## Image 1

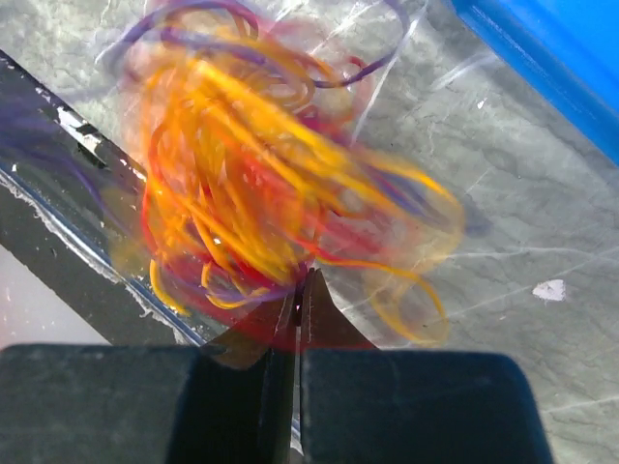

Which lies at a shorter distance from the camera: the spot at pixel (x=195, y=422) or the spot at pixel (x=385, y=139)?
spot at pixel (x=195, y=422)
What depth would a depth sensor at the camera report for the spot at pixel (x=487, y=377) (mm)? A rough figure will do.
32
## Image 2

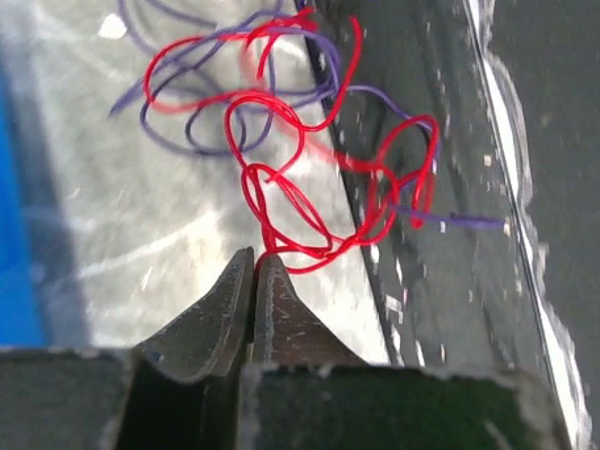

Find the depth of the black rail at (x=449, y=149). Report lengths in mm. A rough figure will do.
209
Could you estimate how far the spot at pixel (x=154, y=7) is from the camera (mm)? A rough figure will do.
199
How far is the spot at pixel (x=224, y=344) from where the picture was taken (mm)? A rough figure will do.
84
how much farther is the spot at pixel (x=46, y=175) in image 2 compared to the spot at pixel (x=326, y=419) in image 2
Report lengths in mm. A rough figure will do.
175
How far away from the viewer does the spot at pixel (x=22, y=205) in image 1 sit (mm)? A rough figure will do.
225
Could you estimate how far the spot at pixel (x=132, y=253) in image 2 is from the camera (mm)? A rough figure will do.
213
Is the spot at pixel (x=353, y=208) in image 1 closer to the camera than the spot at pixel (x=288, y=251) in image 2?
yep
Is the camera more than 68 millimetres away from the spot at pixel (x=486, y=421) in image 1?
nope
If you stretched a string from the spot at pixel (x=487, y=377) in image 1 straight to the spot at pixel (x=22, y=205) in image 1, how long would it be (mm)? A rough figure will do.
273
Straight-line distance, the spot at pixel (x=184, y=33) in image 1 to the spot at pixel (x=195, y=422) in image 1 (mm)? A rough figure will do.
161
